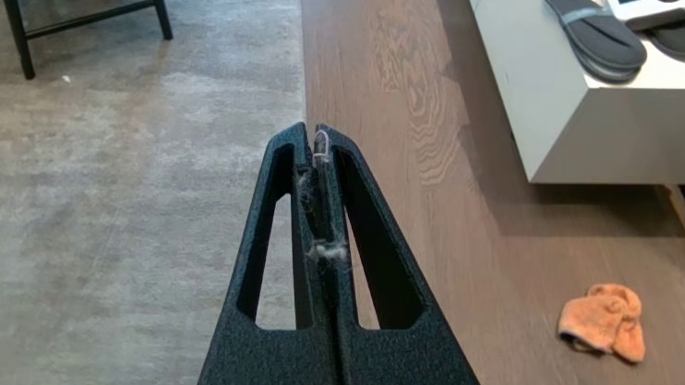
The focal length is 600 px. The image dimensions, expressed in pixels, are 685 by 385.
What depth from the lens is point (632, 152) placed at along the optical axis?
4.332 feet

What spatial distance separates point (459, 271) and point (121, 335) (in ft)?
2.390

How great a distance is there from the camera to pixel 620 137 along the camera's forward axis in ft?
4.170

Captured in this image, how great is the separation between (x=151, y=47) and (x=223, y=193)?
0.553m

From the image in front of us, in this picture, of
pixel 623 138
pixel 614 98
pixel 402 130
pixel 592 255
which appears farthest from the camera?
pixel 402 130

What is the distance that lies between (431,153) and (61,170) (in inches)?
35.92

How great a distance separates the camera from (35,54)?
5.162 feet

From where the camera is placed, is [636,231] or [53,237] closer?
[53,237]

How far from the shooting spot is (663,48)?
3.994ft

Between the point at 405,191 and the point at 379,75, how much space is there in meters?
0.396

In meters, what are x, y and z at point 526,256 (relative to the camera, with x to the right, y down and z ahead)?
(0.400, 0.141, 1.400)

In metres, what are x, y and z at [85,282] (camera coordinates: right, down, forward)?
(-0.547, 0.194, 1.213)

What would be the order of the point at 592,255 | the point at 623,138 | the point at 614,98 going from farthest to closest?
the point at 592,255
the point at 623,138
the point at 614,98

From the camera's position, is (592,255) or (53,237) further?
(592,255)

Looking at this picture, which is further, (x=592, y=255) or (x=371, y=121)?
(x=371, y=121)

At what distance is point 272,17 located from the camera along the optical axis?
1.773 metres

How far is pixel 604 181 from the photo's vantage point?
1395 millimetres

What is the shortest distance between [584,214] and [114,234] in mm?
1091

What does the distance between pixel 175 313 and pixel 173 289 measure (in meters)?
0.055

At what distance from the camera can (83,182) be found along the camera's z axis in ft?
4.437

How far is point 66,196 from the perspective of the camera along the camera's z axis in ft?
4.353

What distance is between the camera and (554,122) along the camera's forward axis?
1.278 metres

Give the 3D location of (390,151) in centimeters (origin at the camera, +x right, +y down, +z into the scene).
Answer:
(11.4, -10.1, 153.0)
